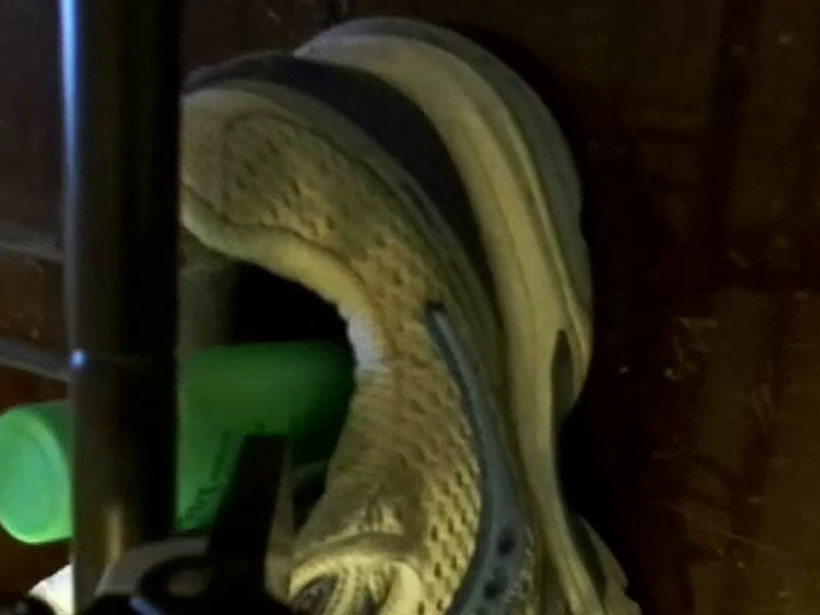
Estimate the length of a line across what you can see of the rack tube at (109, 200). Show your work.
True size ≈ 1.4 cm
Edges: (64, 200), (176, 200)
Size in the image = 176 − 64 = 112 px
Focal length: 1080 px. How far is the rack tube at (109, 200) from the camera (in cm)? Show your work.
Depth = focal length × true size / size in the image = 1080 × 1.4 / 112 = 13.5 cm
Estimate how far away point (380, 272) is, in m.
0.21
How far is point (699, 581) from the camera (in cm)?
26.7
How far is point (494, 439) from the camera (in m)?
0.22
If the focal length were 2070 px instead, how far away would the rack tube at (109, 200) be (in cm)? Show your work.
Depth = focal length × true size / size in the image = 2070 × 1.4 / 112 = 25.9 cm
